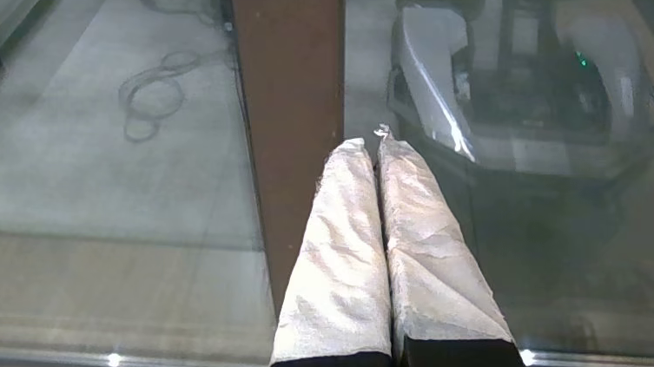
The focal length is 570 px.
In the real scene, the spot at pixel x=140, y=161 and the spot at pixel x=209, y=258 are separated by 7.3 inches, point to point.
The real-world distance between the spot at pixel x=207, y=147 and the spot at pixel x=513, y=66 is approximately 12.6 inches.
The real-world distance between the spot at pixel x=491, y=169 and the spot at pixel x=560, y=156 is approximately 3.0 inches.
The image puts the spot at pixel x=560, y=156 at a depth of 25.1 inches.
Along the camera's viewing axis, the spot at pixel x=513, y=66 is 21.7 inches out.
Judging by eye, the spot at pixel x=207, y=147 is 23.5 inches from the camera.
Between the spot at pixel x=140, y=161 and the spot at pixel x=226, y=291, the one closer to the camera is the spot at pixel x=140, y=161.
